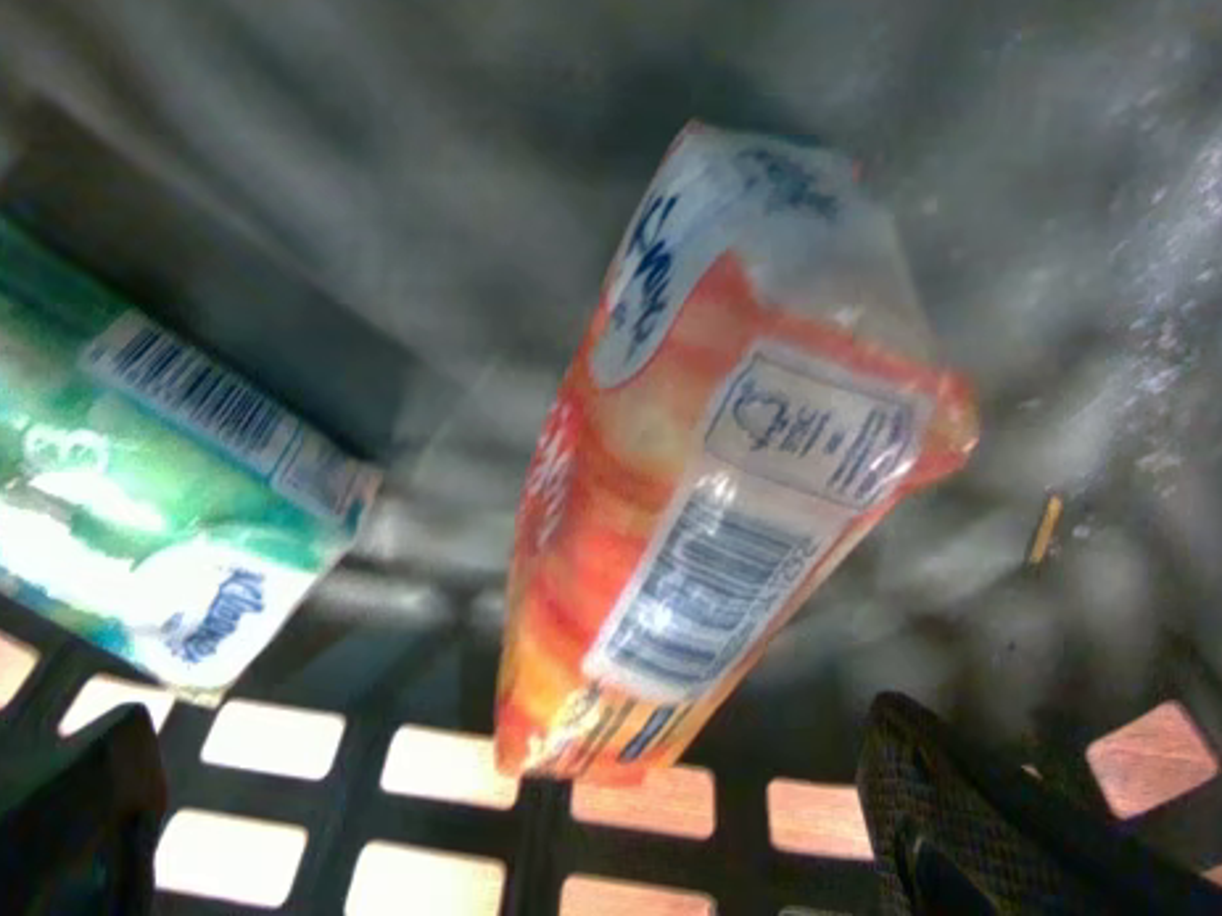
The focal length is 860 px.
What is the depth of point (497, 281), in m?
0.13
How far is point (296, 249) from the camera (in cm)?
12.9
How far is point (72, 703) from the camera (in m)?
0.16
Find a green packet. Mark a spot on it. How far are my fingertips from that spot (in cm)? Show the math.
Where the fingertips would meet: at (509, 747), depth ≈ 9.5 cm
Green packet: at (67, 452), depth ≈ 12.8 cm
Forward = object depth - fingertip depth = 12.8 - 9.5 = 3.3 cm
Right of the fingertips ≈ -6.7 cm
Down from the fingertips ≈ -3.2 cm
Total distance = √(forward² + right² + down²) = √(3.3² + (-6.7)² + (-3.2)²) = 8.1 cm
